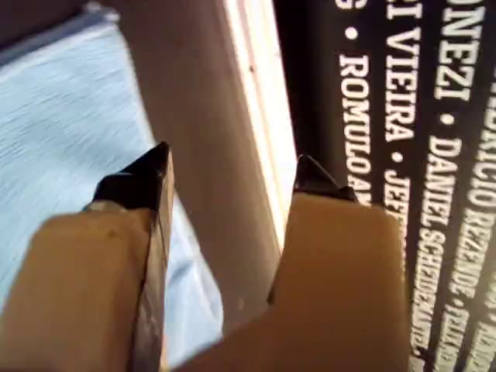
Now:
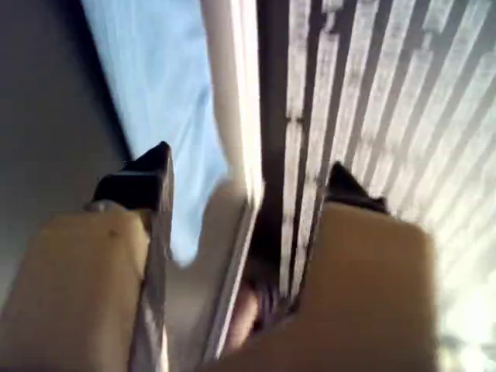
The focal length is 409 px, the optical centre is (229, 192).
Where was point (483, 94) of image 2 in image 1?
out of view
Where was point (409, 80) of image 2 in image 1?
out of view
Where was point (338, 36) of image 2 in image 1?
[410, 178]
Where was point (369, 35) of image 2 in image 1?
[453, 180]
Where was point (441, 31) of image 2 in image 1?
out of view
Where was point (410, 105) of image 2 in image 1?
out of view
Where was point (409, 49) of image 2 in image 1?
out of view
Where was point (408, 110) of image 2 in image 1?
out of view
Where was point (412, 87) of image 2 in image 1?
out of view
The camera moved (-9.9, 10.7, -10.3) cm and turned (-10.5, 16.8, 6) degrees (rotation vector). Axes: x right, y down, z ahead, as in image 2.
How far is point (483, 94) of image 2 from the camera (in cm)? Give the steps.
In image 1: out of view, so can't triangulate
Depth by eye ≈ 59.9 cm
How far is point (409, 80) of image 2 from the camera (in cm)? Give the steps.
In image 1: out of view, so can't triangulate
Depth by eye ≈ 61.0 cm
